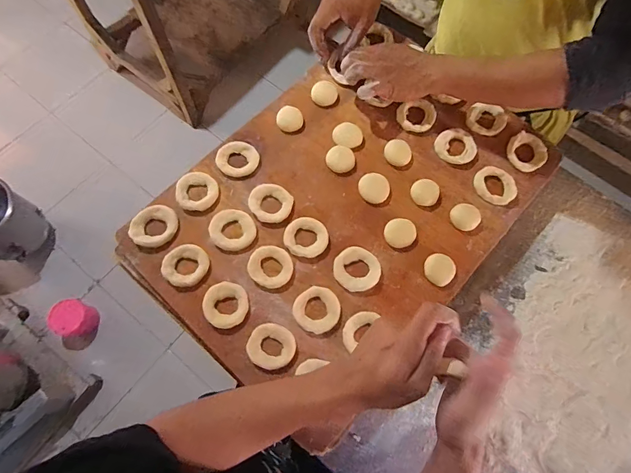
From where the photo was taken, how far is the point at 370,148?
0.601 metres

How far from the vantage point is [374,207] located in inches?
22.38

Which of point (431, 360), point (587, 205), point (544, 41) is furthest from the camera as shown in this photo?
point (587, 205)

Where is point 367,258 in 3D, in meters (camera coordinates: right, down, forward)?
(0.075, 0.032, 0.536)

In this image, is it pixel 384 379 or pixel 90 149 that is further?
pixel 90 149

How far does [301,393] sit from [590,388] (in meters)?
0.452

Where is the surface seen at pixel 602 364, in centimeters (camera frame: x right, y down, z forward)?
(43.2, 19.3, 55.0)

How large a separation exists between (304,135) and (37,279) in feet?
4.915

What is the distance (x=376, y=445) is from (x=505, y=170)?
45.7 cm

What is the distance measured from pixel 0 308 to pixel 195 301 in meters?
1.422

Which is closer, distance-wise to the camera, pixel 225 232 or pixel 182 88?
pixel 225 232

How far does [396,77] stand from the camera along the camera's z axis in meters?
0.564

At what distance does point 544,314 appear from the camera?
1.896ft

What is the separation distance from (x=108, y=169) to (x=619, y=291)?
1838mm

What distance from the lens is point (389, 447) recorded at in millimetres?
513

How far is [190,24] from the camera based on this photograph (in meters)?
1.780

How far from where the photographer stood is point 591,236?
621 millimetres

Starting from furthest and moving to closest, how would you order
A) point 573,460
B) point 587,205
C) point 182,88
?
point 182,88 → point 587,205 → point 573,460

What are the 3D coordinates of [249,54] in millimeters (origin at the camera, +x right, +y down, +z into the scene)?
(-330, -907, 1837)

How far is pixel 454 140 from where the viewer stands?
603 millimetres

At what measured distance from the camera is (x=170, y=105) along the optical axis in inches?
69.17

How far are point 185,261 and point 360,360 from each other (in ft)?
0.983

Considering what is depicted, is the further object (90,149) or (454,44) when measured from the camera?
(90,149)
